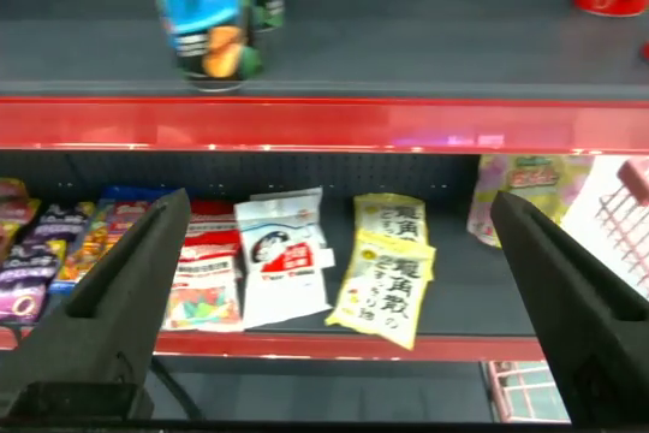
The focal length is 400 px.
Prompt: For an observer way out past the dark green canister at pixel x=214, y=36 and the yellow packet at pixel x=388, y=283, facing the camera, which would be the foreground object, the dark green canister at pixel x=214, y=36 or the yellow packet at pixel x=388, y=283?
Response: The yellow packet.

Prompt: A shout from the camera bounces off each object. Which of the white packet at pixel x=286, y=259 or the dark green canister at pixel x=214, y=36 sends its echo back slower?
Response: The white packet.

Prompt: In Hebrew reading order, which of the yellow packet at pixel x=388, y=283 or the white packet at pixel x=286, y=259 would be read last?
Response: The white packet.

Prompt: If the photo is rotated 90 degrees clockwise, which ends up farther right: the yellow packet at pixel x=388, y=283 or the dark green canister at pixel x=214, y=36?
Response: The dark green canister.

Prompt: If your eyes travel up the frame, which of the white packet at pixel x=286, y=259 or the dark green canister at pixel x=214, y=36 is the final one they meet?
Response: The dark green canister.

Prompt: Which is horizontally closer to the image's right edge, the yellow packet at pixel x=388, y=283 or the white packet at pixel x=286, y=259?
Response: The yellow packet.

